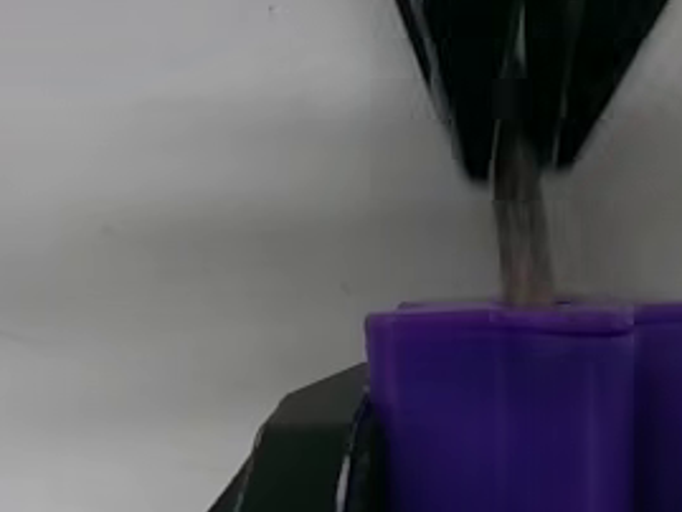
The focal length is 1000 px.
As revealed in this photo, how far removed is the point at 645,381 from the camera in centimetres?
8.1

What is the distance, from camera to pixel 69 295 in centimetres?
10.5

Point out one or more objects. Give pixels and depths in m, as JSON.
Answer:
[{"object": "purple block", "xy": [548, 475], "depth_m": 0.079}]

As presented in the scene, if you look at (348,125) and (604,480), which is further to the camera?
(348,125)

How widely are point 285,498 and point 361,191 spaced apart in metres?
0.042

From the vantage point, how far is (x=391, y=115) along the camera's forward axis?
10.3 cm

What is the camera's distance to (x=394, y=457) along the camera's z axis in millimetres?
83

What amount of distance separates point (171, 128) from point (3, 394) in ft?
0.105

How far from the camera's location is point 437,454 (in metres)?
0.082

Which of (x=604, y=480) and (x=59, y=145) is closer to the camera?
(x=604, y=480)

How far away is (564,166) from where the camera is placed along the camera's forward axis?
0.099 metres

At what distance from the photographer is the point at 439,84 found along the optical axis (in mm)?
92

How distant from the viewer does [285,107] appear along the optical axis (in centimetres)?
10.5

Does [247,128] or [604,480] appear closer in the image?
[604,480]

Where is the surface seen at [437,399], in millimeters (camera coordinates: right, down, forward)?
(8, 12, 82)

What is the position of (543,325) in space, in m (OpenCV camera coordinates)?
(0.016, 0.006, 0.079)
